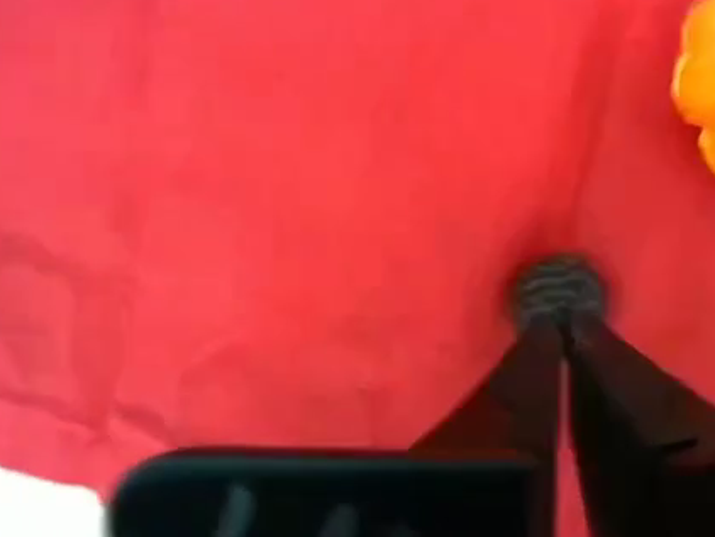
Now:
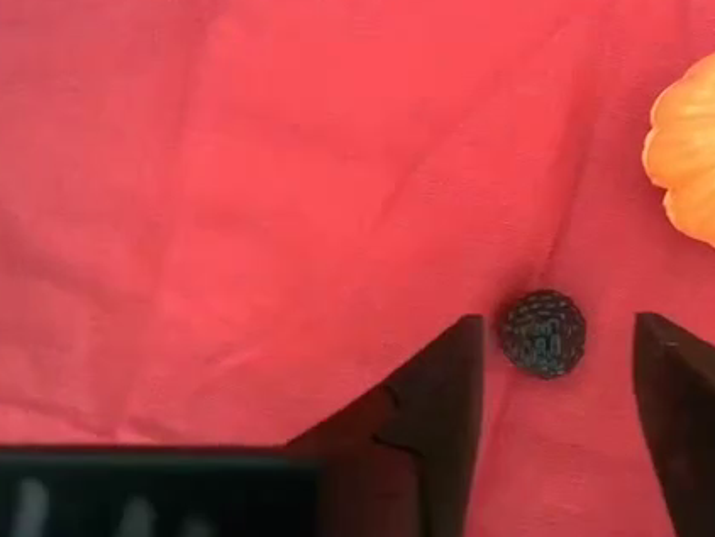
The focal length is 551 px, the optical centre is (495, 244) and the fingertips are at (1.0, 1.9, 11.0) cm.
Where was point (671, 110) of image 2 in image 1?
[708, 27]
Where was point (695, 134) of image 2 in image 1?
out of view
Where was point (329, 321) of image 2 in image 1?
[319, 296]
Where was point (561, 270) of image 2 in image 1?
[581, 230]
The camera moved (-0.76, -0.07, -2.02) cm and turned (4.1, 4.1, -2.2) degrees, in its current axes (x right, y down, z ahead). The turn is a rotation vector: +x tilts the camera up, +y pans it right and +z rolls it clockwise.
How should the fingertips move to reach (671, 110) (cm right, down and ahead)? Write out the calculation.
Same point in image 1: (708, 27)
Lens distortion: small
With the camera's turn undone = (708, 27) rotated by (-4.1, -4.1, 2.2) degrees = (666, 83)
Disparity in y = 83 - 110 = -27 px
Pixels from centre = 83 - 244 = -161 px
Depth = (focal length * move down - pixels from centre * move ahead) / disparity = (551 * (-0.07) - (-161) * (-2.02)) / (-27) = (-38.57 - 325.22) / (-27) = -363.79 / (-27) = 13.5 cm
Right of the camera = (x - centre x) * depth / focal length = (671 - 495) * 13.5 / 551 = 4.3 cm
Down from the camera = (y - centre y) * depth / focal length = (110 - 244) * 13.5 / 551 = -3.3 cm
From the fingertips = (right, down, depth) - fingertips = (4.3, -3.3, 13.5) - (1.0, 1.9, 11.0) = (3.3, -5.2, 2.5) cm
Between the fingers? no
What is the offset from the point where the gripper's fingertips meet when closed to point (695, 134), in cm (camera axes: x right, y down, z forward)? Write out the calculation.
Same point in image 1: out of view, so can't triangulate
Depth ~ 12.3 cm
Right of the camera = (x - centre x) * depth / focal length = (695 - 495) * 12.3 / 551 = 4.5 cm
Down from the camera = (y - centre y) * depth / focal length = (134 - 244) * 12.3 / 551 = -2.5 cm
From the fingertips = (right, down, depth) - fingertips = (4.5, -2.5, 12.3) - (1.0, 1.9, 11.0) = (3.5, -4.4, 1.3) cm
Between the fingers? no
